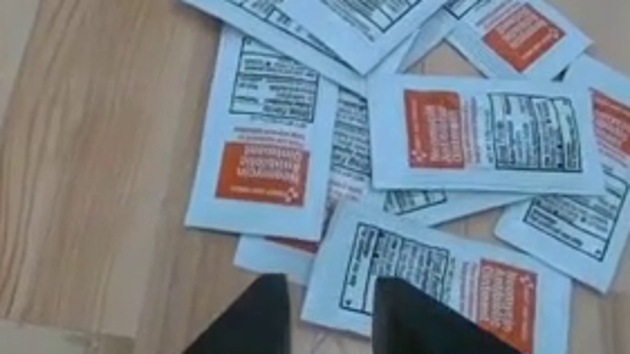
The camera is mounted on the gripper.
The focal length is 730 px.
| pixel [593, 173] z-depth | 19.7 cm |
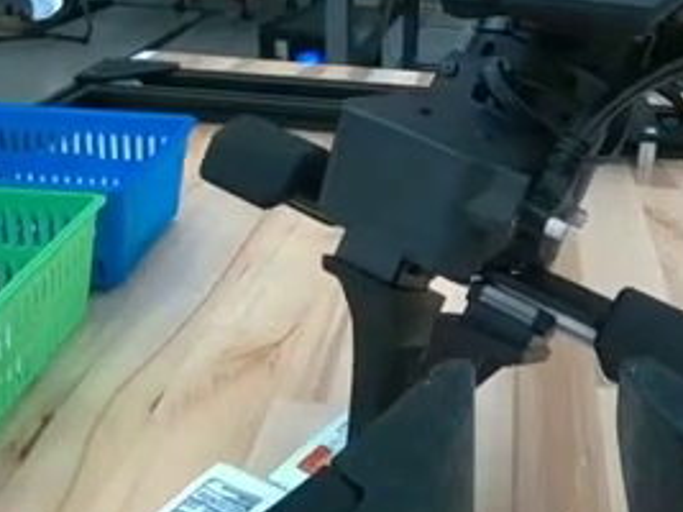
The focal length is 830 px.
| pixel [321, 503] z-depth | 6.8 cm |
